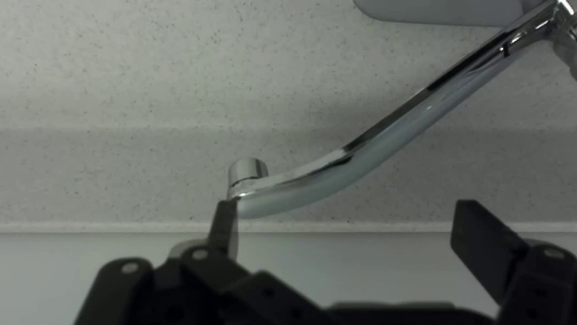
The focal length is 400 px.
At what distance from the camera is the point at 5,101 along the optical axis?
1.065 feet

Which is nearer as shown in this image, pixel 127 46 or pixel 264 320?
pixel 264 320

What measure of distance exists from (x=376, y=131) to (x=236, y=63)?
0.147 m

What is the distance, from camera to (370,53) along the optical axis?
0.308 m

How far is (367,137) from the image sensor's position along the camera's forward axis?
204mm

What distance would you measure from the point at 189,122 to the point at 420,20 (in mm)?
202

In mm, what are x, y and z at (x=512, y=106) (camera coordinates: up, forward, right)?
(48, 358, 193)

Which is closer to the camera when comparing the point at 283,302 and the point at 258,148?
the point at 283,302

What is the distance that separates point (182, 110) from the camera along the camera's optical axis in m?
0.343

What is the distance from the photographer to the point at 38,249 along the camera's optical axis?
290mm

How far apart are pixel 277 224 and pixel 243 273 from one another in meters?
0.205

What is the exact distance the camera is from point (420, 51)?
308 millimetres

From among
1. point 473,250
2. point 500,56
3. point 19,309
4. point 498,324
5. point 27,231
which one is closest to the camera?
point 498,324

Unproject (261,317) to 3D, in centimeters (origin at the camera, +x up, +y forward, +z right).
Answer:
(-3.2, 8.4, -0.6)

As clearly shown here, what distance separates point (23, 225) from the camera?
0.288 m

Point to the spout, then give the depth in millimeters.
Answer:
(396, 128), 204 millimeters

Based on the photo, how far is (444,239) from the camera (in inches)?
12.41

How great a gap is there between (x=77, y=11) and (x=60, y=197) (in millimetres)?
139
